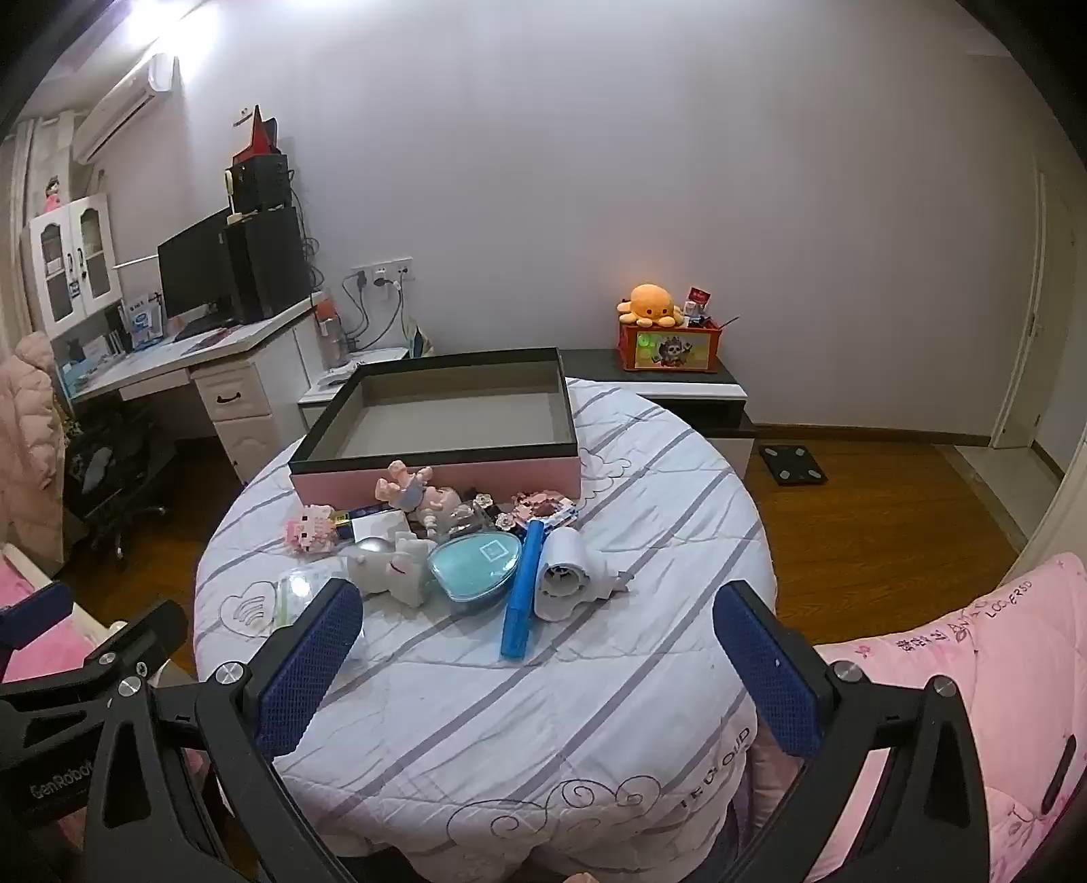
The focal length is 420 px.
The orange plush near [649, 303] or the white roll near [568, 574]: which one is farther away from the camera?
orange plush

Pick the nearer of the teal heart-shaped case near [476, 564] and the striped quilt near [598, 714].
striped quilt

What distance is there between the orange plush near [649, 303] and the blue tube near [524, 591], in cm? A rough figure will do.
116

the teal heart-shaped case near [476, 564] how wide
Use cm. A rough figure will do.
7

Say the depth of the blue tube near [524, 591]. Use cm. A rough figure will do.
28

